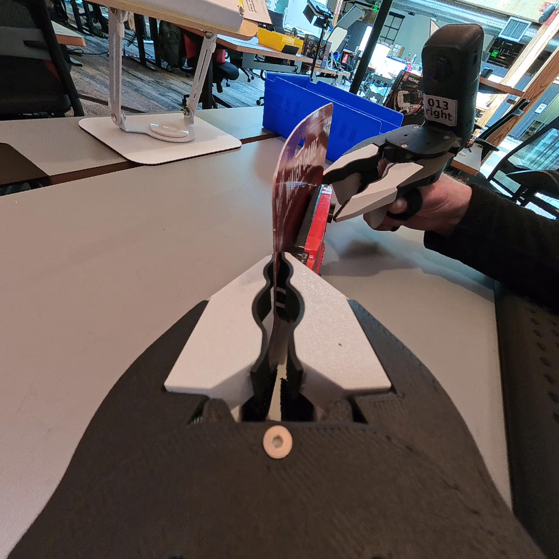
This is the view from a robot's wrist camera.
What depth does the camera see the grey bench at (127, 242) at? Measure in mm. ~235 mm
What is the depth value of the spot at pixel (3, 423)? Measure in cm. ~12.9 cm
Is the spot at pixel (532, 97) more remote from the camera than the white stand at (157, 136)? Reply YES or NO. YES
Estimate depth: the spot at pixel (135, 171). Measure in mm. ~319 mm
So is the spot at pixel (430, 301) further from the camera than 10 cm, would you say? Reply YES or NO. YES
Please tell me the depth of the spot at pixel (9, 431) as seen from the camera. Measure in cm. ~12.7 cm
